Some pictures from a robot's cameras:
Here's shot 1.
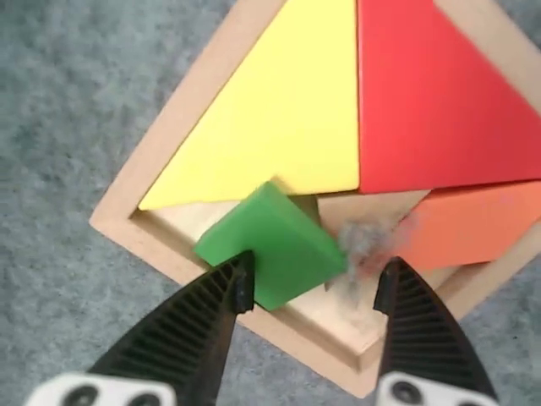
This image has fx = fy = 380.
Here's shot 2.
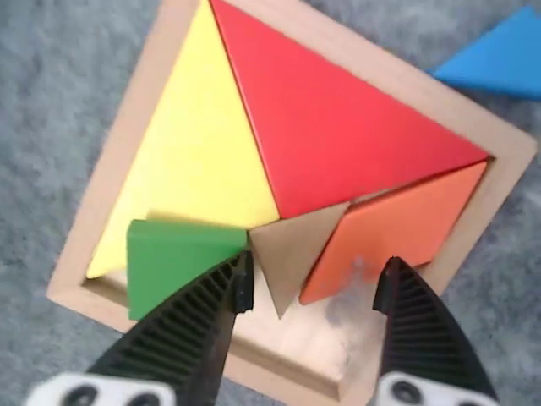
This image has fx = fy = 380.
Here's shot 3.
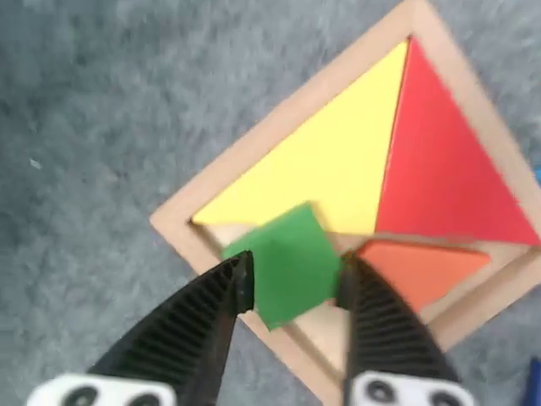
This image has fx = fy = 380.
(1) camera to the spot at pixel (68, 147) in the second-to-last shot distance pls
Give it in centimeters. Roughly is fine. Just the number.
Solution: 13
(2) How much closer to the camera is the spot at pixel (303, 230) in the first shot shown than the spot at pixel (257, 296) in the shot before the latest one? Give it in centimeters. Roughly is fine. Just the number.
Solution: 3
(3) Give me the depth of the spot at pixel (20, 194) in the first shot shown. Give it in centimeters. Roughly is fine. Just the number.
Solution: 13
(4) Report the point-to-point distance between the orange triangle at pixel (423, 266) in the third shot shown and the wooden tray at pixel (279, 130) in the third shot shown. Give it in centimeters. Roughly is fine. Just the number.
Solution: 8
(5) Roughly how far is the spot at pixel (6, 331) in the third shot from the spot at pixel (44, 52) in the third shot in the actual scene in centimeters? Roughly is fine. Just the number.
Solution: 11
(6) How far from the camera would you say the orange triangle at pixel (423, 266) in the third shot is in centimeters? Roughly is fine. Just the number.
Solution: 15
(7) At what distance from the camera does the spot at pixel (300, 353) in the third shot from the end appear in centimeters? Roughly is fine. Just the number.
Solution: 14
